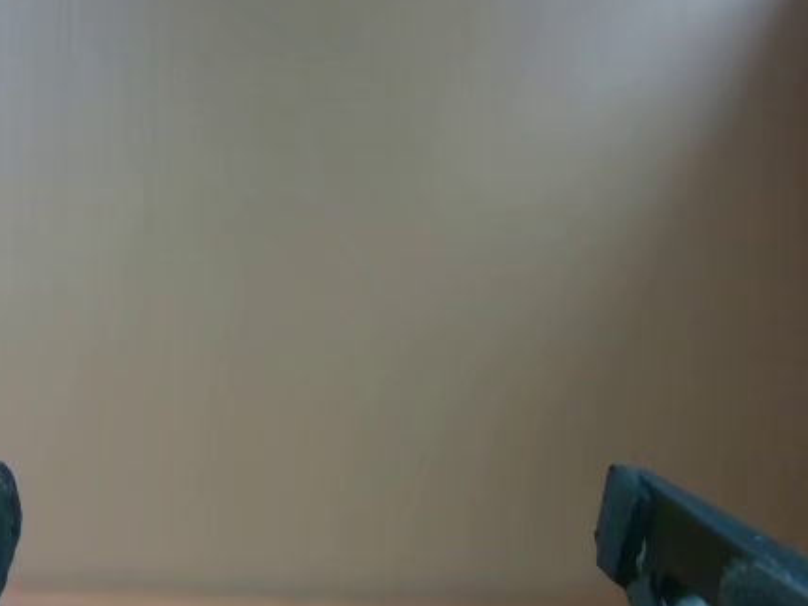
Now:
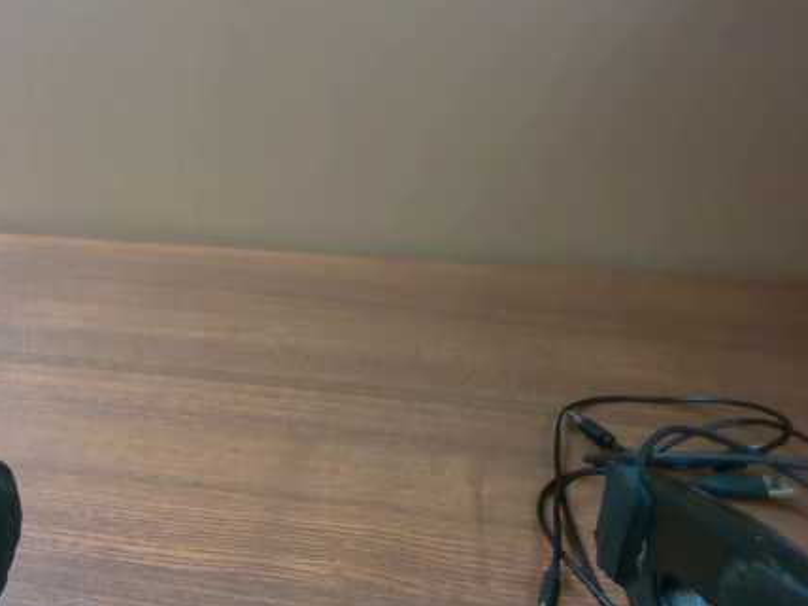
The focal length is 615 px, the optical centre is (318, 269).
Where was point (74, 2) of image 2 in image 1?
[82, 380]
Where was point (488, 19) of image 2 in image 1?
[433, 381]
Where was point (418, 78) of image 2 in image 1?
[380, 430]
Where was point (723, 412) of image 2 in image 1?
out of view
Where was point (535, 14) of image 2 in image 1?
[471, 374]
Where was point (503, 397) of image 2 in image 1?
out of view
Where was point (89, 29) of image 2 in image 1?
[93, 401]
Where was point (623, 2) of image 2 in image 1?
[542, 362]
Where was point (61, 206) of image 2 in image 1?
[48, 563]
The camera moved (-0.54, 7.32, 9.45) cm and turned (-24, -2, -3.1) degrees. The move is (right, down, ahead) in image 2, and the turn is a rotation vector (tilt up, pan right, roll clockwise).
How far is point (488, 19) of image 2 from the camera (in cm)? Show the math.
Match in image 1: (433, 381)
Lens distortion: small
Corrected for the turn = (433, 381) rotated by (24, 2, 3.1) degrees = (458, 126)
Disparity in y = 126 - 19 = 107 px
Pixels from centre = 126 - 269 = -143 px
Depth = (focal length * move down - pixels from centre * move ahead) / disparity = (615 * 7.32 - (-143) * 9.45) / 107 = (4501.8 - (-1351.35)) / 107 = 5853.15 / 107 = 54.7 cm
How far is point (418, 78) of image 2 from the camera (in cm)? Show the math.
Match in image 1: (380, 430)
Lens distortion: small
Corrected for the turn = (380, 430) rotated by (24, 2, 3.1) degrees = (399, 172)
Disparity in y = 172 - 78 = 94 px
Pixels from centre = 172 - 269 = -97 px
Depth = (focal length * move down - pixels from centre * move ahead) / disparity = (615 * 7.32 - (-97) * 9.45) / 94 = (4501.8 - (-916.65)) / 94 = 5418.45 / 94 = 57.6 cm
